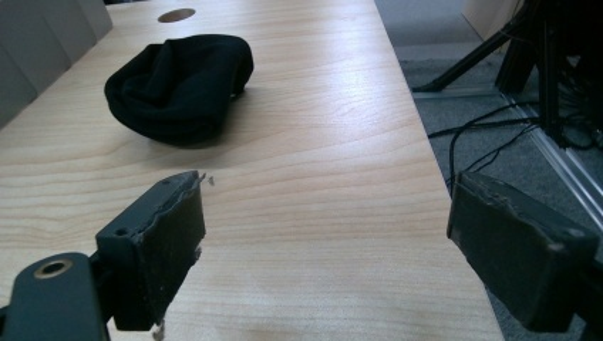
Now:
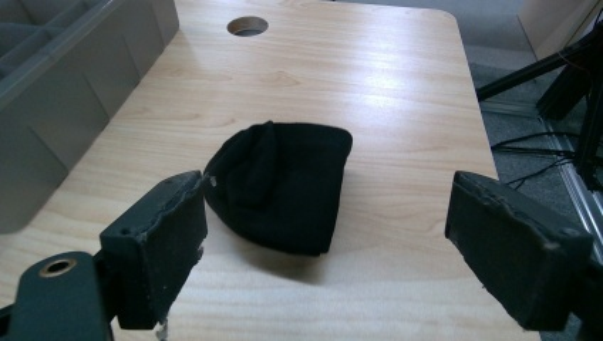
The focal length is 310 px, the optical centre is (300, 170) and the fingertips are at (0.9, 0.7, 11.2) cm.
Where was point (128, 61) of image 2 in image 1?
[54, 44]
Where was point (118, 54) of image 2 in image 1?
[40, 34]
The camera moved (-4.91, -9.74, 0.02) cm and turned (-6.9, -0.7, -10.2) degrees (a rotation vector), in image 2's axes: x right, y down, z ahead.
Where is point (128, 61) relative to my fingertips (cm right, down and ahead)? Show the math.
Match in image 1: (54, 44)
Lens distortion: small
Without the rotation = (54, 44) rotated by (6.9, 0.7, 10.2) degrees = (75, -45)
Shift in y = -45 - 61 = -106 px
Pixels from centre = -45 - 170 = -215 px
Depth = (focal length * move down - pixels from centre * move ahead) / shift = (310 * (-9.74) - (-215) * 0.02) / (-106) = (-3019.4 - (-4.3)) / (-106) = -3015.1 / (-106) = 28.4 cm
Right of the camera ~ -15.9 cm
Down from the camera ~ -10.1 cm
Offset = (right, down, depth) - fingertips = (-15.9, -10.1, 28.4) - (0.9, 0.7, 11.2) = (-16.8, -10.8, 17.2) cm
If I closed now, would that point be between the fingertips? no
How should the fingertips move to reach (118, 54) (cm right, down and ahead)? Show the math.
Match in image 1: (40, 34)
Lens distortion: small
Without the rotation = (40, 34) rotated by (6.9, 0.7, 10.2) degrees = (61, -59)
Shift in y = -59 - 54 = -113 px
Pixels from centre = -59 - 170 = -229 px
Depth = (focal length * move down - pixels from centre * move ahead) / shift = (310 * (-9.74) - (-229) * 0.02) / (-113) = (-3019.4 - (-4.58)) / (-113) = -3014.82 / (-113) = 26.7 cm
Right of the camera ~ -15.8 cm
Down from the camera ~ -10.1 cm
Offset = (right, down, depth) - fingertips = (-15.8, -10.1, 26.7) - (0.9, 0.7, 11.2) = (-16.7, -10.8, 15.5) cm
If I closed now, would that point be between the fingertips? no
